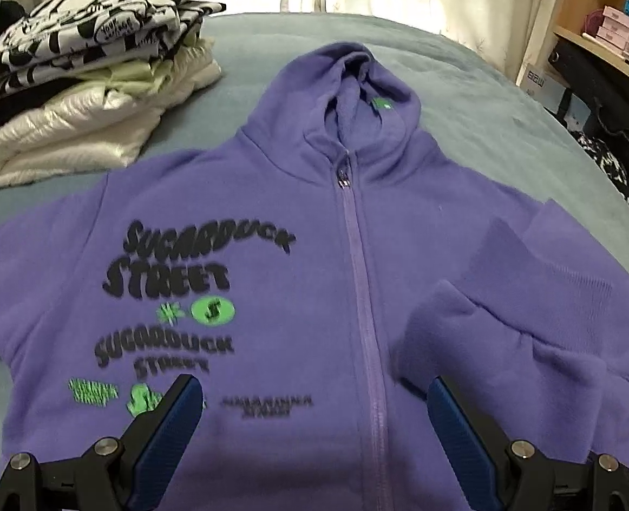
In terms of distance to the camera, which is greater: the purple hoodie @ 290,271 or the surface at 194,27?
the surface at 194,27
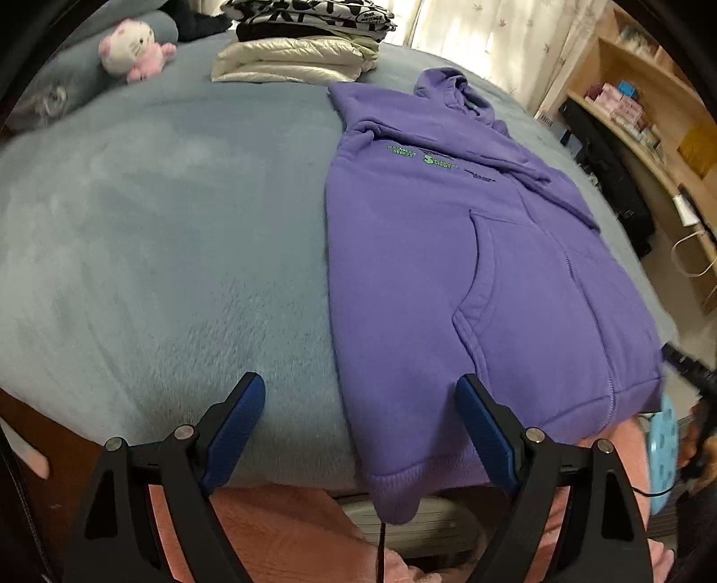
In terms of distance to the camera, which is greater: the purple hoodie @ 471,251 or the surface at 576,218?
the surface at 576,218
